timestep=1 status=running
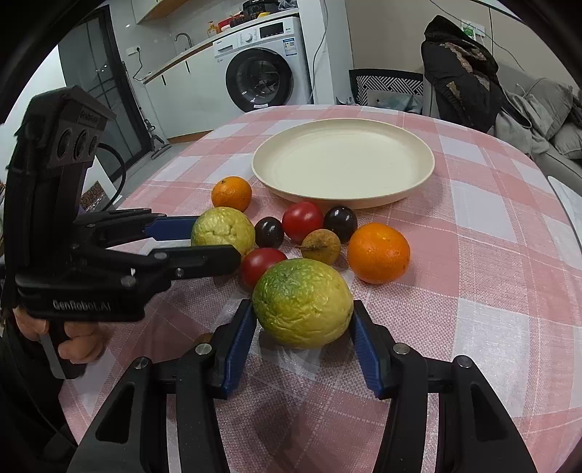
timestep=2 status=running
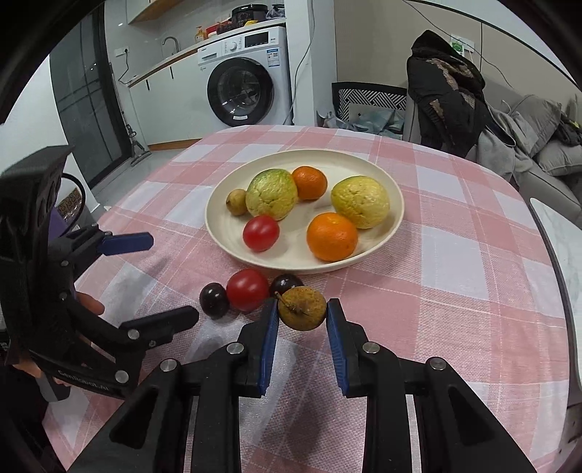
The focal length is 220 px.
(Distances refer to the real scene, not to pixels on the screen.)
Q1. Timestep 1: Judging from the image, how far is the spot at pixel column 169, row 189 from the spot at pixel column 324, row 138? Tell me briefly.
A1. That's roughly 23.4 centimetres.

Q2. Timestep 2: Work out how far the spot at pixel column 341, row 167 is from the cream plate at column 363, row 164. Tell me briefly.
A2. About 3.0 centimetres.

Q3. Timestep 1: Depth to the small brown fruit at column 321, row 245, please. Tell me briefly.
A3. Approximately 13.7 centimetres.

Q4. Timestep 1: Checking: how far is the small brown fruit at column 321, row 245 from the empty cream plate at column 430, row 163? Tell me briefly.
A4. It's about 14.1 centimetres.

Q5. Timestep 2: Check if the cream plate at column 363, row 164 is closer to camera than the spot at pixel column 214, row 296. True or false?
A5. false

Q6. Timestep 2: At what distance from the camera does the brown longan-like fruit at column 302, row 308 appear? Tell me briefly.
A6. The depth is 10.9 centimetres.

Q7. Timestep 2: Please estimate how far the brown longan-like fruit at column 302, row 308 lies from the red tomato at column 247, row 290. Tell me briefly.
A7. Best guess: 4.8 centimetres.

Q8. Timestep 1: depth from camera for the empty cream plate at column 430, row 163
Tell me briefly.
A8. Somewhere near 17.4 centimetres.

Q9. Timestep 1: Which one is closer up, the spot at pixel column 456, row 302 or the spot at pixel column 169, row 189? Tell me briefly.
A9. It's the spot at pixel column 456, row 302.

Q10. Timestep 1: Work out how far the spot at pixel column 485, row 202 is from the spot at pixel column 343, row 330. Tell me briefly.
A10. About 20.7 centimetres apart.

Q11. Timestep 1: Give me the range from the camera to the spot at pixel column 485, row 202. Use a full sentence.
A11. The camera is 17.0 centimetres from the spot at pixel column 485, row 202.

